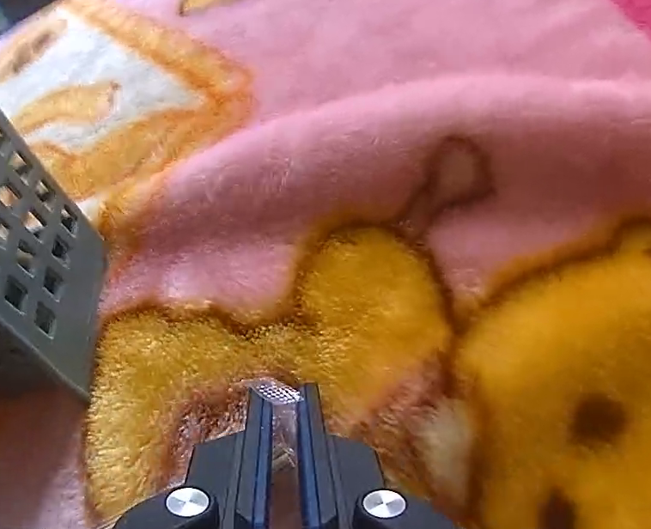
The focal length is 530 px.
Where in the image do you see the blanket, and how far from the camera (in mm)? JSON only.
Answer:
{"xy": [546, 92], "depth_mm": 146}

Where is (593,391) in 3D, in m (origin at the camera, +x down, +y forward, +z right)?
(0.029, 0.109, 0.063)

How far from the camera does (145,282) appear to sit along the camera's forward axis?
0.570ft

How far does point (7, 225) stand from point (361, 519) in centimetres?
13.0

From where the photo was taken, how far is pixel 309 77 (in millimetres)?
213

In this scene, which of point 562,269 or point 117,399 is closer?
point 562,269

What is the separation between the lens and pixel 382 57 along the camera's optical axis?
0.21 metres

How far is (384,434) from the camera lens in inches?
4.71

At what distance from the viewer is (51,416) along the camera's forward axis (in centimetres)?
15.3

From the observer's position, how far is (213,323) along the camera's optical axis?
15.5cm

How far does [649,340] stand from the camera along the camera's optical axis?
11.0 cm

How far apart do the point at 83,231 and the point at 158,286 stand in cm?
4.0

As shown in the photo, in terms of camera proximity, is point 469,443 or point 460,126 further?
point 460,126

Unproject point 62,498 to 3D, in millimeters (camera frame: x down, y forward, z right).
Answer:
(71, 134, -78)

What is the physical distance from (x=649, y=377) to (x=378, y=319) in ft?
0.24

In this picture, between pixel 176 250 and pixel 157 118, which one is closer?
pixel 176 250

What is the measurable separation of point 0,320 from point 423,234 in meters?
0.12

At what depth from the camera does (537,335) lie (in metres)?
0.12
